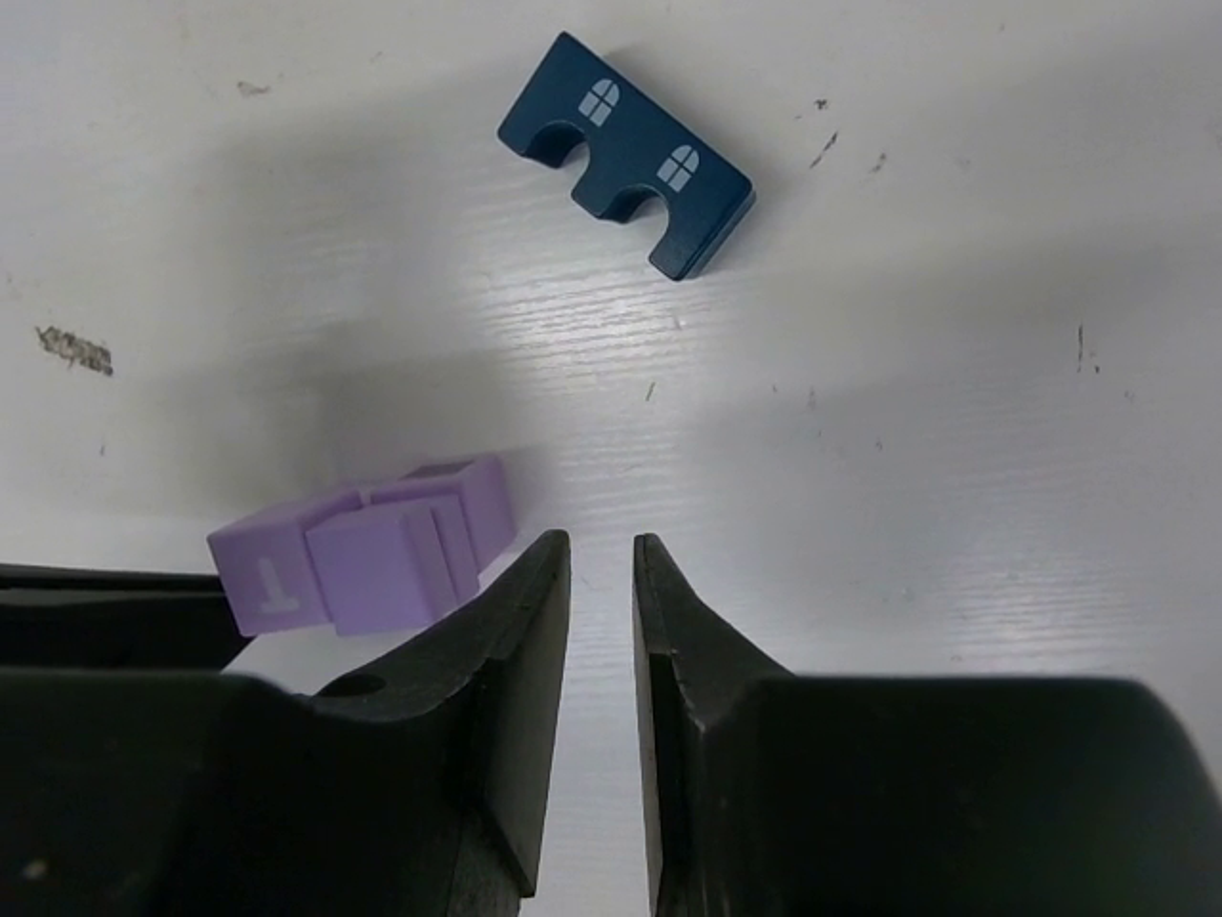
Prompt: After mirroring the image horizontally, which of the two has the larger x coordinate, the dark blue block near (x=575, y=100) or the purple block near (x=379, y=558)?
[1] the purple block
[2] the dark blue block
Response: 1

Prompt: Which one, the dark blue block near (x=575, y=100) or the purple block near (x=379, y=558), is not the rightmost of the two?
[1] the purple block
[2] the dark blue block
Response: 1

